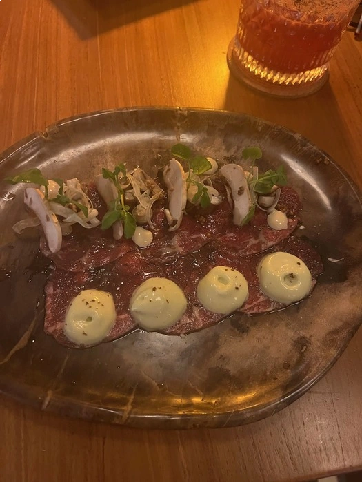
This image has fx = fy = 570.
Straight-line distance, the white mushroom slice seen at (175, 192) to the spot at (134, 142): 5 cm.
The distance separating the spot at (343, 388) and the spot at (227, 357) is roughly 8 cm.
Of the spot at (227, 357) and the spot at (134, 142), the more remote from the camera is the spot at (134, 142).
The depth of the spot at (304, 174) is 40 cm.
